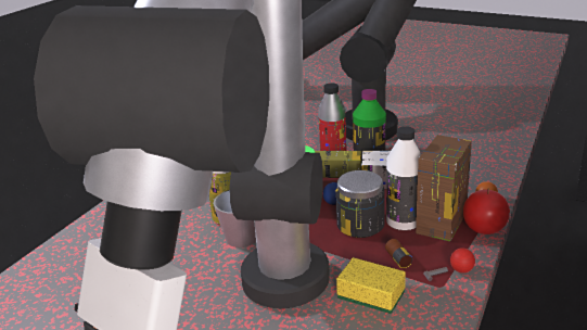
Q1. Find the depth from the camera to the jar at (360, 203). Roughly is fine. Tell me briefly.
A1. The camera depth at the jar at (360, 203) is 1074 millimetres.

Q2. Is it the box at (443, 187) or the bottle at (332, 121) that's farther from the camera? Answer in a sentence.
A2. Between the box at (443, 187) and the bottle at (332, 121), the object deeper in the scene is the bottle.

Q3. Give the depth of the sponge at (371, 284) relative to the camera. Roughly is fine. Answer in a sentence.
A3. The photo places the sponge at (371, 284) at a depth of 941 millimetres.

